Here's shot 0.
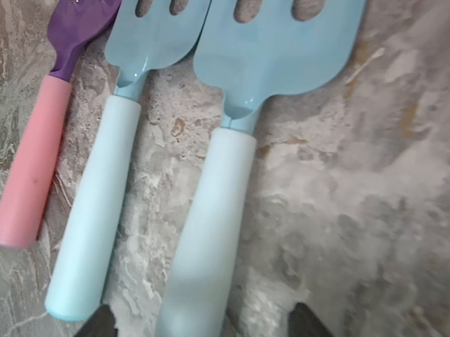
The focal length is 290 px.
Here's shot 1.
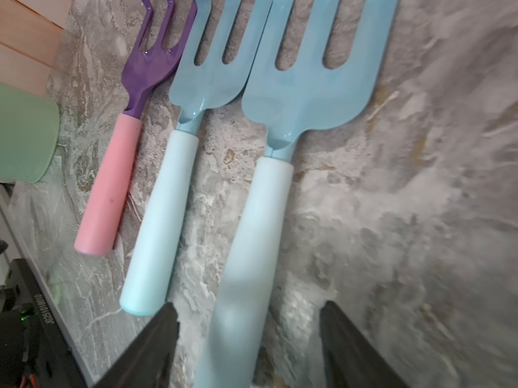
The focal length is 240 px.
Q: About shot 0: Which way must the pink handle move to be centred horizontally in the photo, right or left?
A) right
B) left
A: A
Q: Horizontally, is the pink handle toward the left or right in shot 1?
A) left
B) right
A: A
